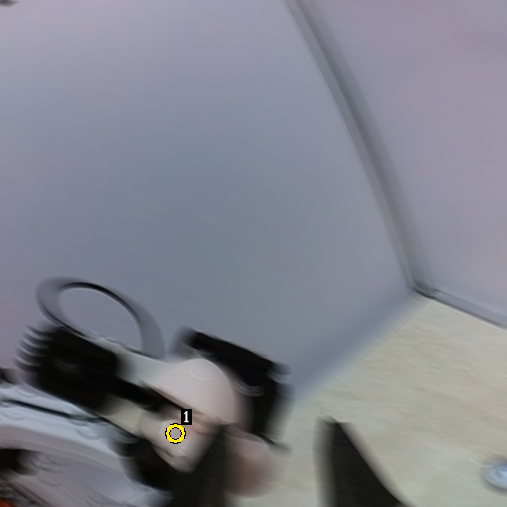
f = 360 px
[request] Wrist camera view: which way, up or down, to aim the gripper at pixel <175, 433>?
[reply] Down, toward pixel <175, 433>.
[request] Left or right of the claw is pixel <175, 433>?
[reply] Pixel <175, 433>? left.
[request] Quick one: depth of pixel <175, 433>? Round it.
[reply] Roughly 10 centimeters.
